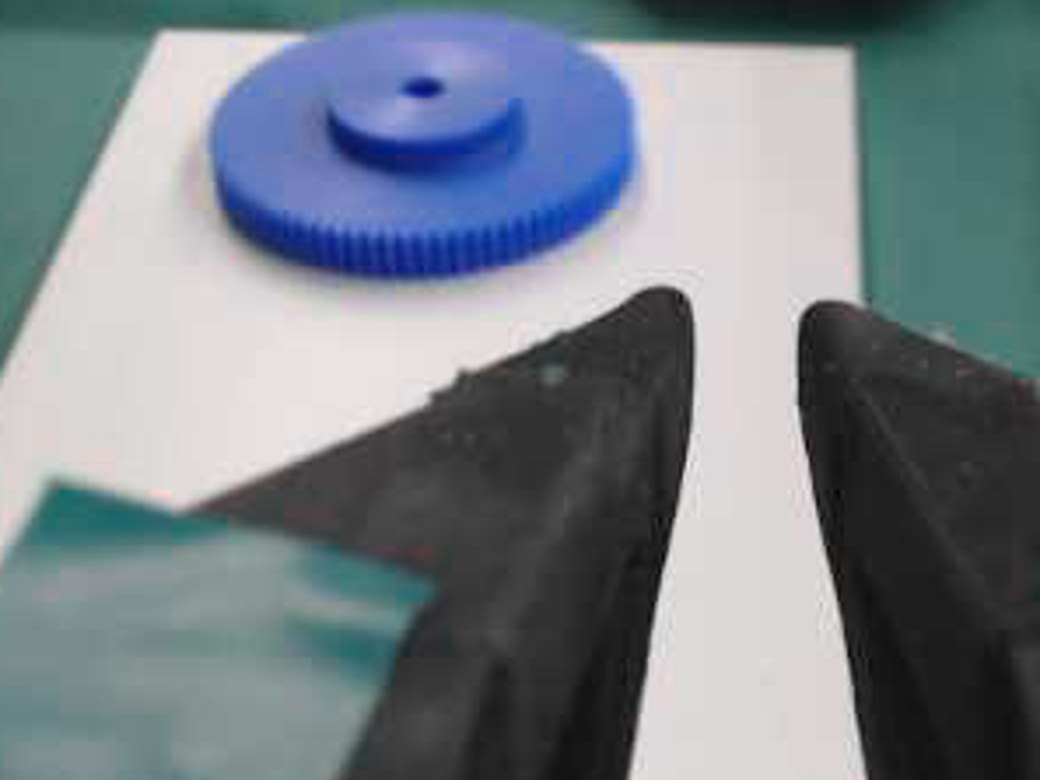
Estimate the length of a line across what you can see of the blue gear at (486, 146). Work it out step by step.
True span ≈ 11.9 cm
Edges: (211, 146), (635, 146)
Span in the image = 635 - 211 = 424 px
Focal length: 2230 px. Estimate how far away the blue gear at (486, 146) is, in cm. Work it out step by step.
Distance = focal length · true span / span in the image = 2230 · 11.9 / 424 = 62.6 cm
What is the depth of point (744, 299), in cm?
60.3
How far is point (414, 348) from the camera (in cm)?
57.8
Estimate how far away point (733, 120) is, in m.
0.686
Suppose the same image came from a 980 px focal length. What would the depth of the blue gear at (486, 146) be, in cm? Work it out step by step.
Distance = focal length · true span / span in the image = 980 · 11.9 / 424 = 27.5 cm
